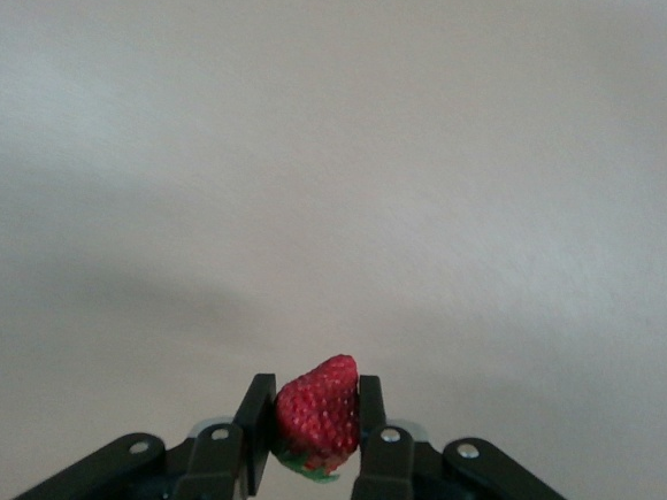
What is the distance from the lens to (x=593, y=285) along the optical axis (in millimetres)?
326

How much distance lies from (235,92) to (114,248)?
0.13 metres

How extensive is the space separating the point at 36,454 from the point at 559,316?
38.0 centimetres

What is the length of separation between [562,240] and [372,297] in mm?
147

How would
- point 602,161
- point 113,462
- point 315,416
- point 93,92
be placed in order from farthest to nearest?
point 602,161 > point 93,92 > point 315,416 > point 113,462

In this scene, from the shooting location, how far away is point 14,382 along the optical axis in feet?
0.99

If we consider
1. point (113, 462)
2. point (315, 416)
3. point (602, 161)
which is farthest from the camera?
point (602, 161)

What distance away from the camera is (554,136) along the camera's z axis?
1.044 feet

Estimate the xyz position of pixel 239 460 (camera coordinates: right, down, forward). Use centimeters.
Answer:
(-2.2, 5.0, 10.7)

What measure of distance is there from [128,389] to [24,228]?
127 mm

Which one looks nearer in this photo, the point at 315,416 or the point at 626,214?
the point at 315,416

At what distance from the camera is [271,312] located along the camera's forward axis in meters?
0.31

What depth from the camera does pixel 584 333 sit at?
327 millimetres

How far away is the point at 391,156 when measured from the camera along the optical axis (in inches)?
12.21

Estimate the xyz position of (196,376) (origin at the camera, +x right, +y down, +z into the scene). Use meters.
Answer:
(-0.095, 0.087, 0.309)

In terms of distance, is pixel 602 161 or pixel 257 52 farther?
pixel 602 161

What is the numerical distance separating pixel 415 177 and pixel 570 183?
116 millimetres

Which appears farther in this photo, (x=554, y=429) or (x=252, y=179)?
(x=554, y=429)

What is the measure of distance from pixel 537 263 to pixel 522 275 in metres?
0.01

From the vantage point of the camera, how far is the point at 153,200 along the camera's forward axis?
0.988 feet

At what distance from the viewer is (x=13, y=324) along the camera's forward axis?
300mm

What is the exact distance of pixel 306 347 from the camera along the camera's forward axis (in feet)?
1.03

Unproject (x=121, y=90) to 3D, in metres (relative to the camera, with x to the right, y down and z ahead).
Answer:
(-0.140, -0.106, 0.296)
